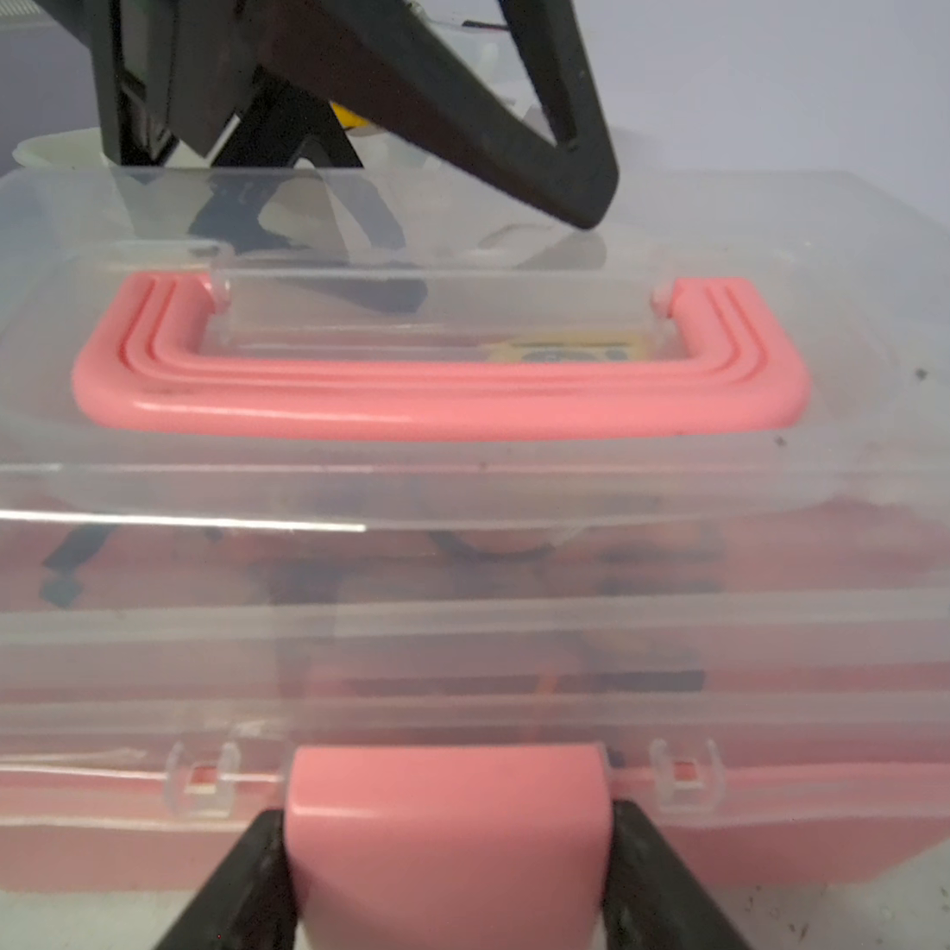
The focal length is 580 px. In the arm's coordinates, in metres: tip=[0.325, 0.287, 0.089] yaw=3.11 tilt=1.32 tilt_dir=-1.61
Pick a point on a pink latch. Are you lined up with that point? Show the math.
Pink latch: pixel (443, 846)
Where the gripper would land if lowered vertically: (448, 843)
Offset right in the picture ≈ -0.001 m
Offset up in the picture ≈ -0.007 m
Picture right, in the arm's axes = (cos(yaw), sin(yaw)) = (cos(3.11), sin(3.11)) = (-1.000, 0.032)
Picture up, in the arm's axes = (-sin(yaw), cos(yaw)) = (-0.032, -1.000)
Move = offset right × picture right + offset up × picture up = -0.001 × (-1.000, 0.032) + (-0.007) × (-0.032, -1.000) = (0.001, 0.007) m
New position = tip + move = (0.325, 0.287) + (0.001, 0.007) = (0.326, 0.294) m
Length of the move = √(0.001² + 0.007²) = 0.007 m
Lined up (within 0.02 m)? 0.007 < 0.02, so yes
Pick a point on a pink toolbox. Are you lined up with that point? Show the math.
Pink toolbox: pixel (311, 443)
Where the gripper would land if lowered vertically: (448, 843)
Offset right in the picture ≈ -0.023 m
Offset up in the picture ≈ 0.038 m
Picture right, in the arm's axes = (cos(yaw), sin(yaw)) = (cos(3.11), sin(3.11)) = (-1.000, 0.032)
Picture up, in the arm's axes = (-sin(yaw), cos(yaw)) = (-0.032, -1.000)
Move = offset right × picture right + offset up × picture up = -0.023 × (-1.000, 0.032) + 0.038 × (-0.032, -1.000) = (0.022, -0.039) m
New position = tip + move = (0.325, 0.287) + (0.022, -0.039) = (0.347, 0.248) m
Length of the move = √(0.022² + (-0.039)²) = 0.045 m
Lined up (within 0.02 m)? 0.045 ≥ 0.02, so no
